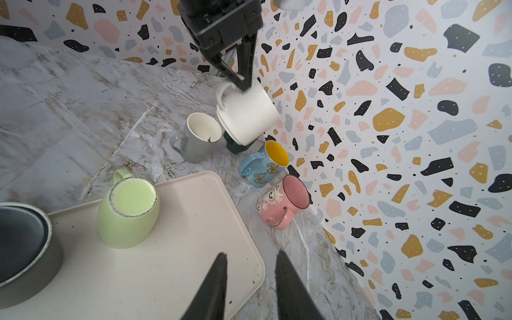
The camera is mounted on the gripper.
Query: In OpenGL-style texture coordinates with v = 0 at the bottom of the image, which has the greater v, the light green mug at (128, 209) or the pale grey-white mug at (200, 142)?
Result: the pale grey-white mug
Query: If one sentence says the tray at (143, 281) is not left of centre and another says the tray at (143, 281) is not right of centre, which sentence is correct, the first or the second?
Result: the second
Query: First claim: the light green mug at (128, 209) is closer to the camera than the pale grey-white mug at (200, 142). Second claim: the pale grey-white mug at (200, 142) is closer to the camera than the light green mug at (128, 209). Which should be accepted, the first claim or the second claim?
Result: the first claim
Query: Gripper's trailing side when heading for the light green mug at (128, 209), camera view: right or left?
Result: right
